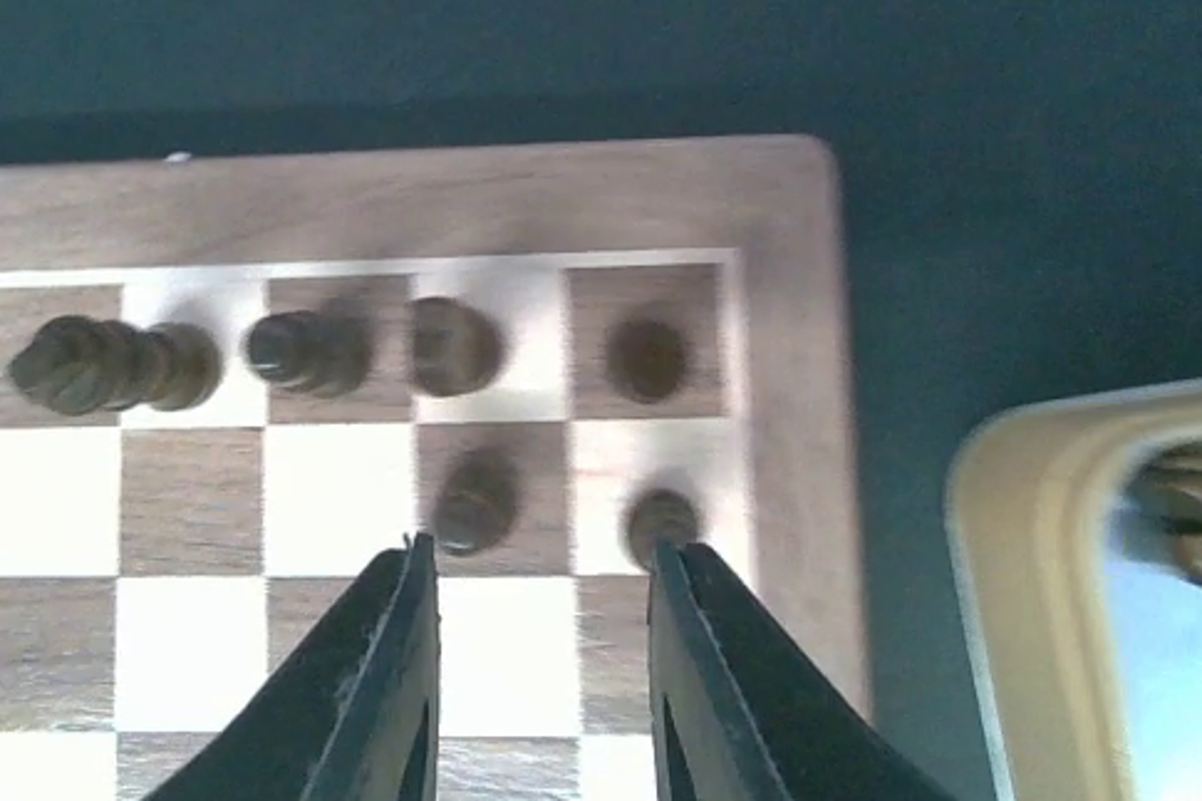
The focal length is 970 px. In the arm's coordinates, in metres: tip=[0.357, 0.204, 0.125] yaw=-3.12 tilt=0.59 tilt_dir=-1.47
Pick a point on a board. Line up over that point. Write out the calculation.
Board: at (8, 606)
Going straight down, the gripper lands at: (568, 496)
Offset right in the image ~ -0.114 m
Offset up in the image ~ -0.023 m
Image right, in the arm's axes = (cos(yaw), sin(yaw)) = (cos(-3.12), sin(-3.12)) = (-1.000, -0.022)
Image up, in the arm's axes = (-sin(yaw), cos(yaw)) = (0.022, -1.000)
Move = offset right * image right + offset up * image up = -0.114 * (-1.000, -0.022) + (-0.023) * (0.022, -1.000) = (0.113, 0.026) m
Goal = tip + move = (0.357, 0.204) + (0.113, 0.026) = (0.470, 0.230) m
Distance to move = sqrt(0.113**2 + 0.026**2) = 0.116 m
Lined up before the move (within 0.02 m)? 0.116 >= 0.02, so no
